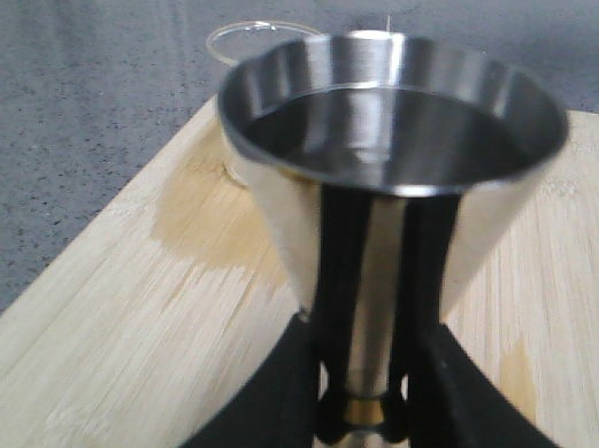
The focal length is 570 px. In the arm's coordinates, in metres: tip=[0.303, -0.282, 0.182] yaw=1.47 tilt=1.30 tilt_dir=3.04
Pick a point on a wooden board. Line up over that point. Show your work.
Wooden board: at (596, 315)
Where the gripper would land: (366, 356)
Gap right in the picture ≈ 0.084 m
Gap up in the picture ≈ 0.066 m
Picture right, in the arm's axes = (cos(yaw), sin(yaw)) = (cos(1.47), sin(1.47)) = (0.101, 0.995)
Picture up, in the arm's axes = (-sin(yaw), cos(yaw)) = (-0.995, 0.101)
Move = gap right × picture right + gap up × picture up = 0.084 × (0.101, 0.995) + 0.066 × (-0.995, 0.101) = (-0.057, 0.090) m
New position = tip + move = (0.303, -0.282) + (-0.057, 0.090) = (0.246, -0.192) m
Distance to move = √((-0.057)² + 0.090²) = 0.107 m
Lined up already (within 0.02 m)? 0.107 ≥ 0.02, so no
